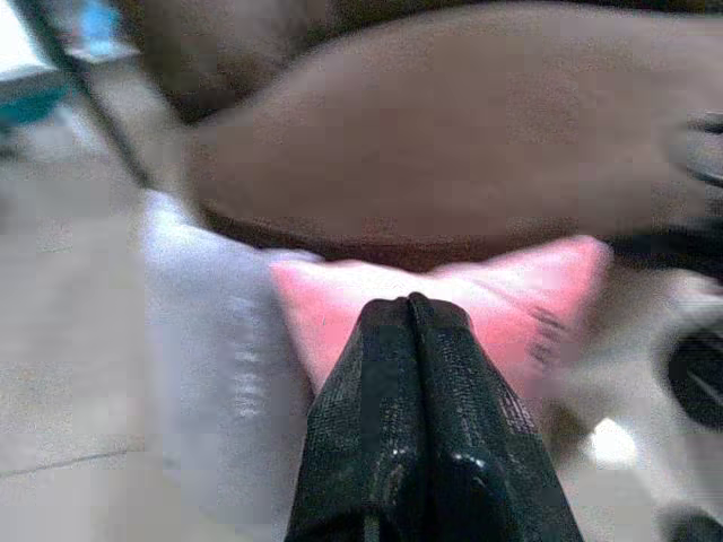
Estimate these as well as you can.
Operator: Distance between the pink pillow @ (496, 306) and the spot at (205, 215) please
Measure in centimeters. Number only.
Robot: 34.2
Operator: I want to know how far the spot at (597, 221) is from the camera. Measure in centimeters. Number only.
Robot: 40.5
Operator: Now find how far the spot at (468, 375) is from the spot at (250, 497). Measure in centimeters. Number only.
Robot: 52.6
